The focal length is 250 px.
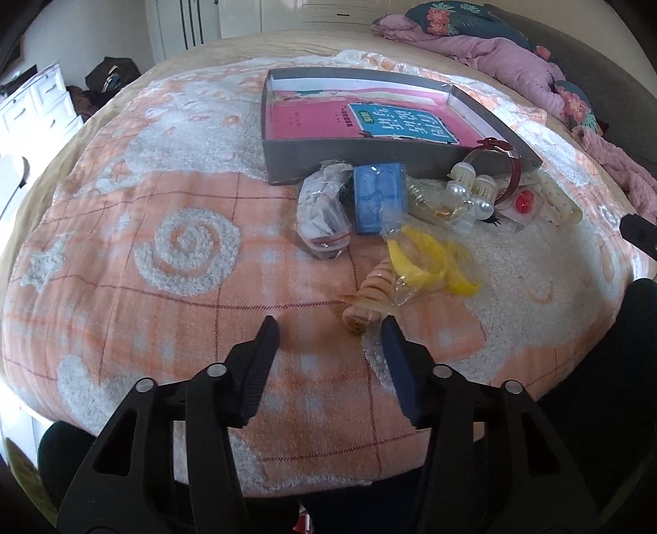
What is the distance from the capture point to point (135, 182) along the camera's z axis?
0.592 feet

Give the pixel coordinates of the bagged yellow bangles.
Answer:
[427, 259]

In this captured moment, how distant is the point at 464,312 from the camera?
13.5 centimetres

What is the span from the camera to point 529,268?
0.495 feet

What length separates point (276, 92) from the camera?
0.30 meters

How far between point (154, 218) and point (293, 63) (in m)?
0.48

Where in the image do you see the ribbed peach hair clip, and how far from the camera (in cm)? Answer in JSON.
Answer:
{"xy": [370, 298], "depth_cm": 12.3}

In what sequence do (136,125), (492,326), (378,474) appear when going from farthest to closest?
(136,125)
(492,326)
(378,474)

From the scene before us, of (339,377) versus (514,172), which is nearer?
(339,377)

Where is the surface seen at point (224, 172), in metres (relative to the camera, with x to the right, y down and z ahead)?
(-0.087, -0.075, 0.190)

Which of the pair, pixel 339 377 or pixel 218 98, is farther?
pixel 218 98

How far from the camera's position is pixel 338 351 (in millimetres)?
120

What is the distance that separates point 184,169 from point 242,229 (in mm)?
99

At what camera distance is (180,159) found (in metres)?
0.20

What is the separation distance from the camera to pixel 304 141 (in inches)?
6.24

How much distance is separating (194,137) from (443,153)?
25.2cm

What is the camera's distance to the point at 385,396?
0.371ft

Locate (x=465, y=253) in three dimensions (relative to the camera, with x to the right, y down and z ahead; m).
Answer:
(0.094, -0.006, 0.156)

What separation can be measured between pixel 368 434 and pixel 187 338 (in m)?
0.11
